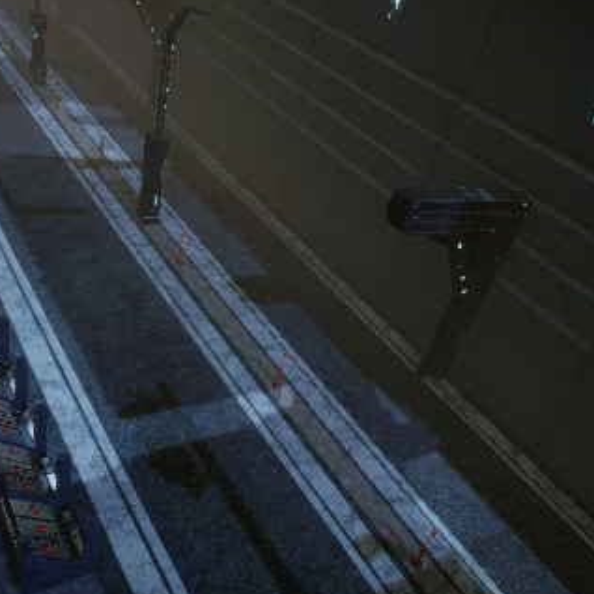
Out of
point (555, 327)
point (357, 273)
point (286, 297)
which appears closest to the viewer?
point (555, 327)

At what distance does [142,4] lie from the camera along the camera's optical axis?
24.7m

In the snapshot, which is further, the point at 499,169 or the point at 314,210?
the point at 314,210

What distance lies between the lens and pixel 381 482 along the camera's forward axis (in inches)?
454

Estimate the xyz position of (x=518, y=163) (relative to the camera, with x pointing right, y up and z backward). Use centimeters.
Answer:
(479, 279, -1315)

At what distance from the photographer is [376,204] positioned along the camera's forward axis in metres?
16.9

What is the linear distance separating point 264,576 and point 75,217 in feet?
39.4

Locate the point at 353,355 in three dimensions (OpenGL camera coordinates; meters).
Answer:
(1.48, -1.56, -15.14)

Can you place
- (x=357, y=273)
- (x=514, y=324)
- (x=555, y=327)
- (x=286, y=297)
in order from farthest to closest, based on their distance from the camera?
1. (x=357, y=273)
2. (x=286, y=297)
3. (x=514, y=324)
4. (x=555, y=327)

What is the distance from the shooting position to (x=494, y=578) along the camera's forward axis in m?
10.1

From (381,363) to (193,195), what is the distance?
9400 millimetres

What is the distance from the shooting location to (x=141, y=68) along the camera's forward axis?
29.4 metres

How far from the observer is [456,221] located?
38.9 ft

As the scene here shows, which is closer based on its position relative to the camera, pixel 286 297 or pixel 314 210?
pixel 286 297

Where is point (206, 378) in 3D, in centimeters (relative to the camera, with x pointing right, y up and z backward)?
(-194, -182, -1295)

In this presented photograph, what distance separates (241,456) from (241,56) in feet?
50.4

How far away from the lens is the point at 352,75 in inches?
683

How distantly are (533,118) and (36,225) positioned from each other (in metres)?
12.5

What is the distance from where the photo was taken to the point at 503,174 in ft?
45.0

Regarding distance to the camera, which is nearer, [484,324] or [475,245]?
[475,245]

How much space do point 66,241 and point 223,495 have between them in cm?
897

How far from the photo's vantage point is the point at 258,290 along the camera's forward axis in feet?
54.7

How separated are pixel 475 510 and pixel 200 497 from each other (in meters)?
5.53
